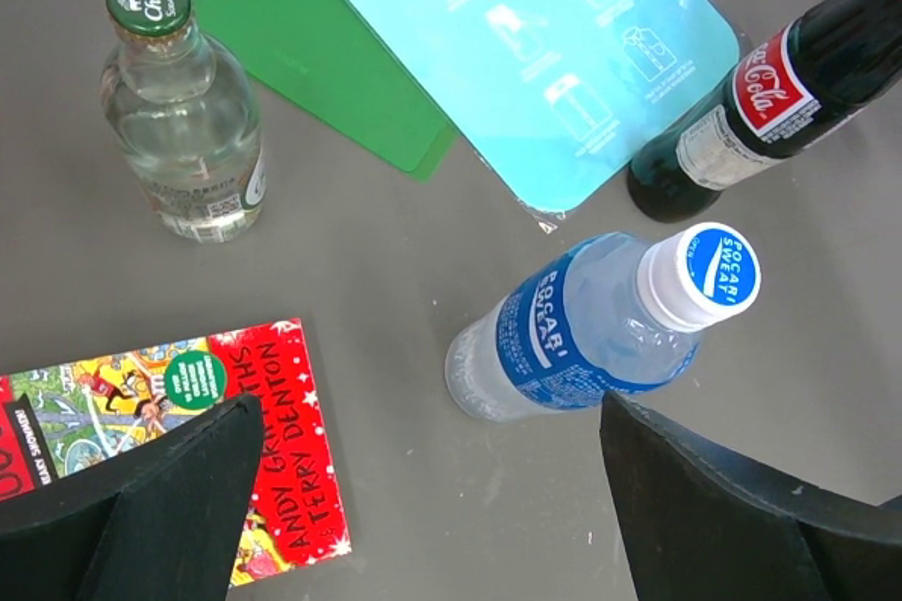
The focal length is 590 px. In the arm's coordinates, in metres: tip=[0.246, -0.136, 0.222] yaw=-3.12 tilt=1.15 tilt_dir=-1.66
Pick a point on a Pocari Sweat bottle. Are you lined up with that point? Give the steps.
Pocari Sweat bottle: pixel (618, 314)
Going straight down, the gripper lands at: (356, 455)
Error right in the picture ≈ 0.071 m
Error up in the picture ≈ 0.036 m
Picture right, in the arm's axes = (cos(yaw), sin(yaw)) = (cos(-3.12), sin(-3.12)) = (-1.000, -0.022)
Picture up, in the arm's axes = (-sin(yaw), cos(yaw)) = (0.022, -1.000)
Move = error right × picture right + error up × picture up = 0.071 × (-1.000, -0.022) + 0.036 × (0.022, -1.000) = (-0.070, -0.038) m
New position = tip + move = (0.246, -0.136) + (-0.070, -0.038) = (0.176, -0.174) m
Distance to move = √((-0.070)² + (-0.038)²) = 0.080 m
Lined up (within 0.02 m)? 0.080 ≥ 0.02, so no
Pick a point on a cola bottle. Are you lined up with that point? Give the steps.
Cola bottle: pixel (833, 61)
Going straight down, the gripper lands at: (356, 455)
Error right in the picture ≈ 0.201 m
Error up in the picture ≈ 0.170 m
Picture right, in the arm's axes = (cos(yaw), sin(yaw)) = (cos(-3.12), sin(-3.12)) = (-1.000, -0.022)
Picture up, in the arm's axes = (-sin(yaw), cos(yaw)) = (0.022, -1.000)
Move = error right × picture right + error up × picture up = 0.201 × (-1.000, -0.022) + 0.170 × (0.022, -1.000) = (-0.197, -0.174) m
New position = tip + move = (0.246, -0.136) + (-0.197, -0.174) = (0.049, -0.310) m
Distance to move = √((-0.197)² + (-0.174)²) = 0.263 m
Lined up (within 0.02 m)? 0.263 ≥ 0.02, so no
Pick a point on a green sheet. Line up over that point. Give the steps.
Green sheet: pixel (285, 20)
Going straight down, the gripper lands at: (356, 455)
Error right in the picture ≈ -0.057 m
Error up in the picture ≈ 0.278 m
Picture right, in the arm's axes = (cos(yaw), sin(yaw)) = (cos(-3.12), sin(-3.12)) = (-1.000, -0.022)
Picture up, in the arm's axes = (-sin(yaw), cos(yaw)) = (0.022, -1.000)
Move = error right × picture right + error up × picture up = -0.057 × (-1.000, -0.022) + 0.278 × (0.022, -1.000) = (0.063, -0.277) m
New position = tip + move = (0.246, -0.136) + (0.063, -0.277) = (0.309, -0.413) m
Distance to move = √(0.063² + (-0.277)²) = 0.284 m
Lined up already (within 0.02 m)? 0.284 ≥ 0.02, so no
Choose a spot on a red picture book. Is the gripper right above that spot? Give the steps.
Red picture book: pixel (18, 432)
Going straight down, the gripper lands at: (356, 455)
Error right in the picture ≈ -0.169 m
Error up in the picture ≈ 0.007 m
Picture right, in the arm's axes = (cos(yaw), sin(yaw)) = (cos(-3.12), sin(-3.12)) = (-1.000, -0.022)
Picture up, in the arm's axes = (-sin(yaw), cos(yaw)) = (0.022, -1.000)
Move = error right × picture right + error up × picture up = -0.169 × (-1.000, -0.022) + 0.007 × (0.022, -1.000) = (0.169, -0.003) m
New position = tip + move = (0.246, -0.136) + (0.169, -0.003) = (0.415, -0.139) m
Distance to move = √(0.169² + (-0.003)²) = 0.169 m
Lined up (within 0.02 m)? 0.169 ≥ 0.02, so no
